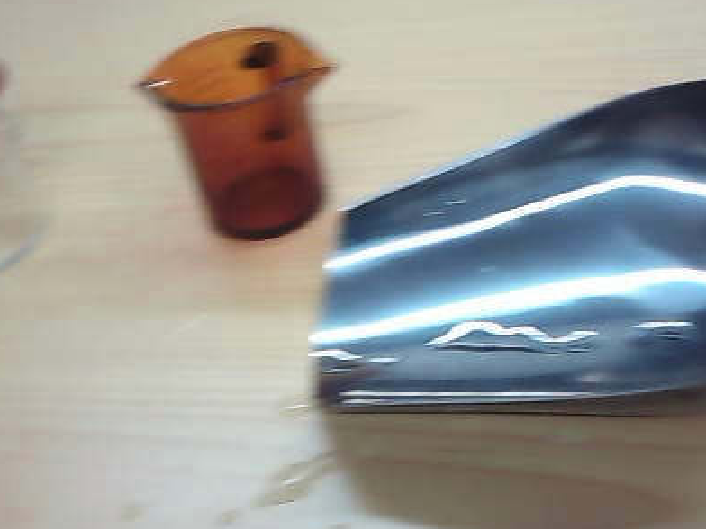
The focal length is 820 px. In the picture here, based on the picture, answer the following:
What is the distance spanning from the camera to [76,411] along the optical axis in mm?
269

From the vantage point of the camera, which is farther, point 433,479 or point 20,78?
point 20,78

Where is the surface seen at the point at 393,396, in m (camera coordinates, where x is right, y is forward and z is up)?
(0.012, 0.238, -0.039)

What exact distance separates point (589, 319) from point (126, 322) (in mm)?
160

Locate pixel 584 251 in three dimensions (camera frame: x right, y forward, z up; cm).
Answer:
(7.3, 25.3, 0.4)

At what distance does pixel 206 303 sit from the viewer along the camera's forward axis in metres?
0.297

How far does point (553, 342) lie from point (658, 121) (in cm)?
8.3

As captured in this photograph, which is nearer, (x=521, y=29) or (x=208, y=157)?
(x=208, y=157)

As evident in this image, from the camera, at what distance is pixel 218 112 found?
0.918 ft

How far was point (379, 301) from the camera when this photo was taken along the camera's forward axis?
0.854 feet

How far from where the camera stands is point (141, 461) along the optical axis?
0.250 metres

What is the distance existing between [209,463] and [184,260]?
3.82 inches

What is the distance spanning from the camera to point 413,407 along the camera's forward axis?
0.798 feet

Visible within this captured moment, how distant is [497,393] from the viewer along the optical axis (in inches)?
8.88

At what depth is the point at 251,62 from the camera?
321 millimetres

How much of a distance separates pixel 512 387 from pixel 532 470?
23 millimetres

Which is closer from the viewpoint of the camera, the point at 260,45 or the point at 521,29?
the point at 260,45

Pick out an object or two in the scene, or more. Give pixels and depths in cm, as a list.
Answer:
- scoop (611, 254): 25.0 cm
- orange cup (242, 128): 28.6 cm
